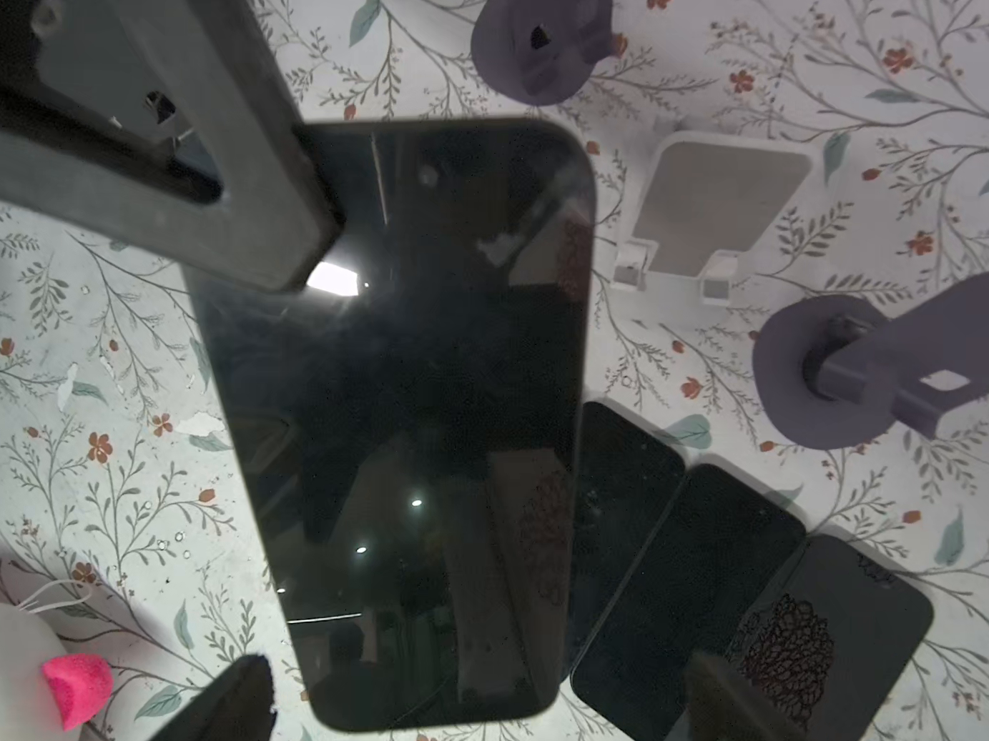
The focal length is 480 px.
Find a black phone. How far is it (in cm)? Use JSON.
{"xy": [726, 537], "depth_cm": 26.9}
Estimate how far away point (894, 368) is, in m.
0.218
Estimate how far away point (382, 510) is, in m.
0.104
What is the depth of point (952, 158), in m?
0.280
